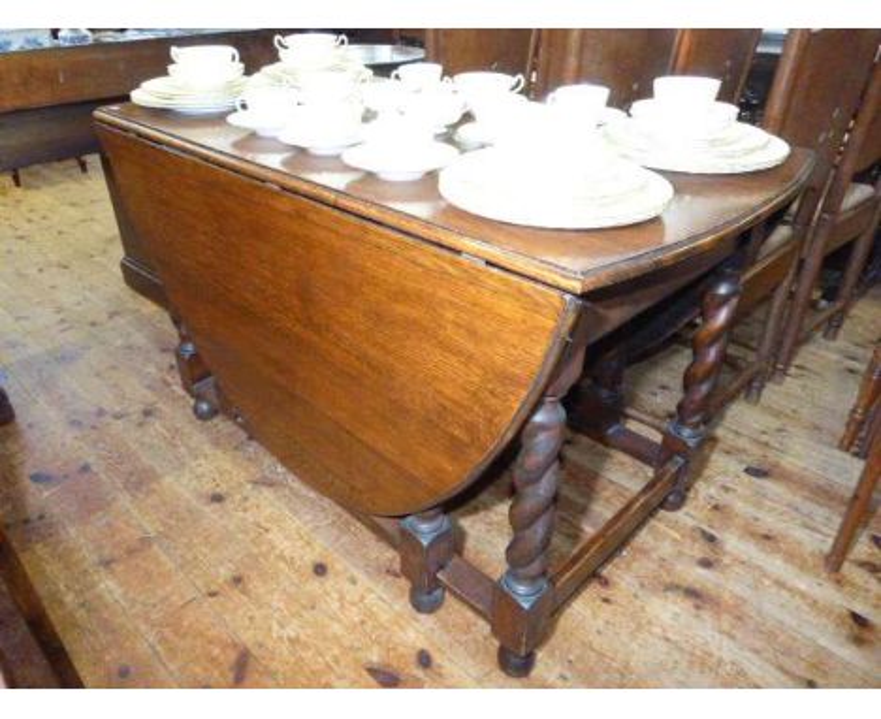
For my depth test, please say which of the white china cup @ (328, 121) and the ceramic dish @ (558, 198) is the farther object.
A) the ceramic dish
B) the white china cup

B) the white china cup

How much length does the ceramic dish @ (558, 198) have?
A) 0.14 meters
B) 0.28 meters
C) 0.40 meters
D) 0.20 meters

B) 0.28 meters

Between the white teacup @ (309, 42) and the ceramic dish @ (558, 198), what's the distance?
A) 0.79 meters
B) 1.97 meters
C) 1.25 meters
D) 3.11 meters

A) 0.79 meters

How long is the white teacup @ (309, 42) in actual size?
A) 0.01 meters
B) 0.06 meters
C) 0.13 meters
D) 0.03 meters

C) 0.13 meters

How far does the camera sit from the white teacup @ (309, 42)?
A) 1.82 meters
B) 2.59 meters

A) 1.82 meters

